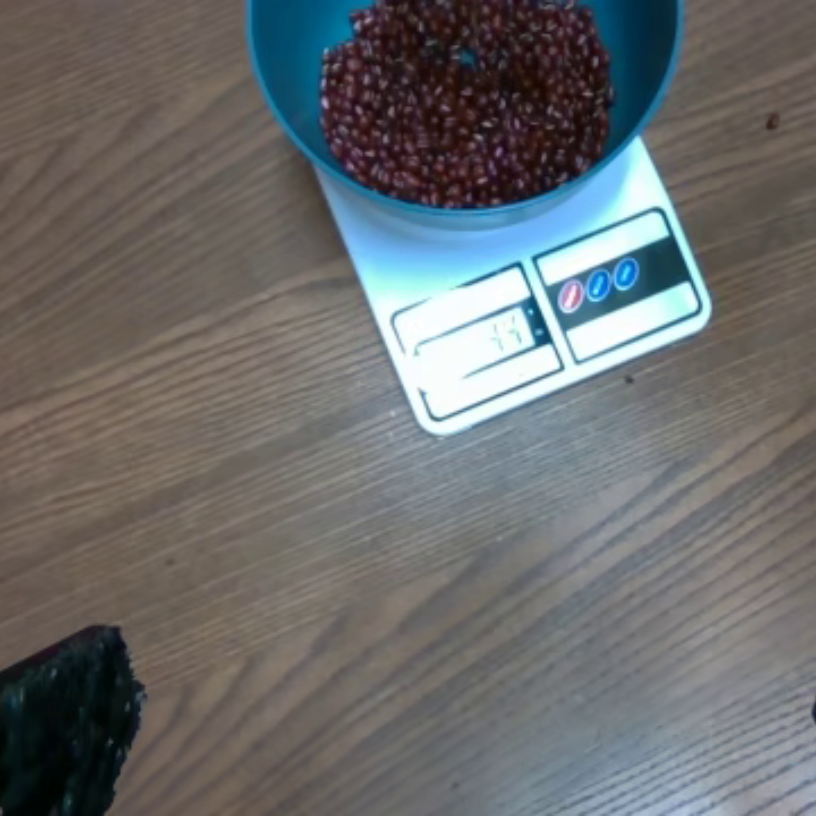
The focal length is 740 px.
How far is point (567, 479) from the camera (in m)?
0.36
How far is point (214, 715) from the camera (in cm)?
34.7
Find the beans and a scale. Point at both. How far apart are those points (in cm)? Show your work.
Beans: at (461, 94), depth ≈ 32.8 cm
Scale: at (540, 320), depth ≈ 35.3 cm
Gap in the image plane ≈ 10.5 cm
Depth gap = 35.3 - 32.8 = 2.5 cm
Distance = sqrt(gap in the image plane^2 + depth gap^2) = sqrt(10.5^2 + 2.5^2) = 10.8 cm
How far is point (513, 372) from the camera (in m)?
0.35
